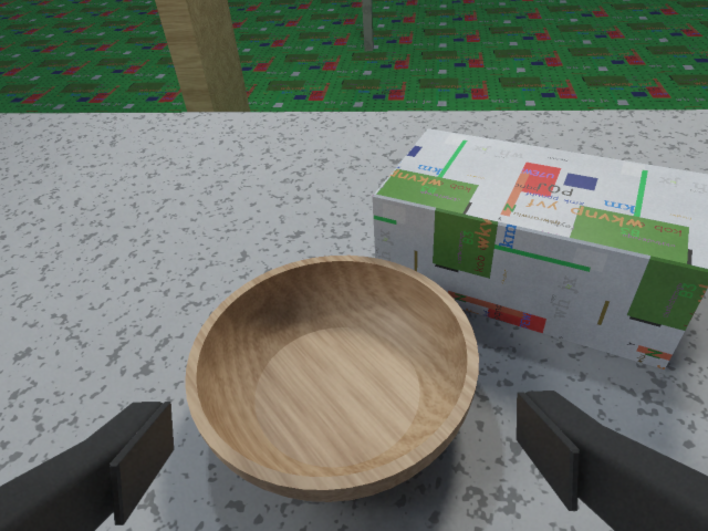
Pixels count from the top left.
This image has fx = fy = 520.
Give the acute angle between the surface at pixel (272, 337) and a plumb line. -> 55°
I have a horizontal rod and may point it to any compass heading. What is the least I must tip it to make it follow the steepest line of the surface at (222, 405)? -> 49°
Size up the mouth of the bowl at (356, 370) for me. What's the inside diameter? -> 89 millimetres
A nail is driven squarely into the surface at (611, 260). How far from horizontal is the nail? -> 0°
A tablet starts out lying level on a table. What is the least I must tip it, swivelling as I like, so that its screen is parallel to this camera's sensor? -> 49°
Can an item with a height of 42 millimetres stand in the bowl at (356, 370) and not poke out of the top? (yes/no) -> no
